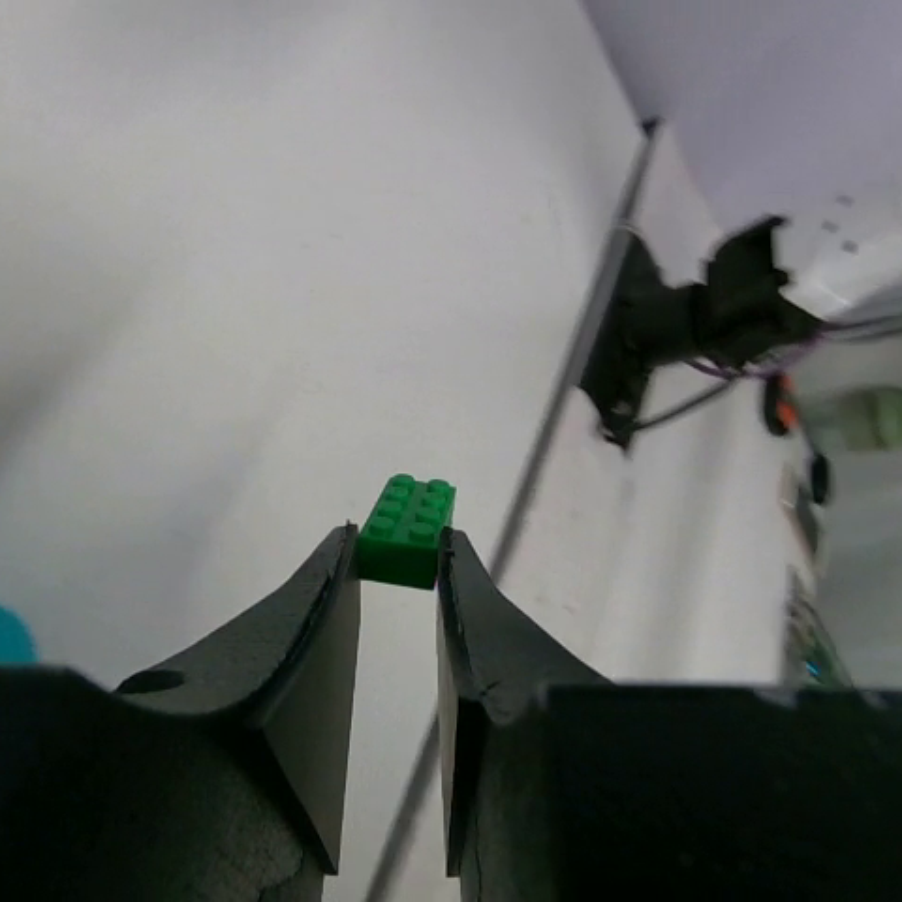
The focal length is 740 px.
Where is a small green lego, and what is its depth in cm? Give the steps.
Location: (399, 536)
Edge pixels: (364, 523), (438, 535)
Size in the image = sqrt((438 - 364)**2 + (535 - 523)**2) = 75 px
Physical size ~ 1.4 cm
Depth = focal length * physical size / size in the image = 740 * 1.4 / 75 = 13.8 cm
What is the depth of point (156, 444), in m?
0.286
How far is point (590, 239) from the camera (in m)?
0.597
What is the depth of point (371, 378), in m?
0.382
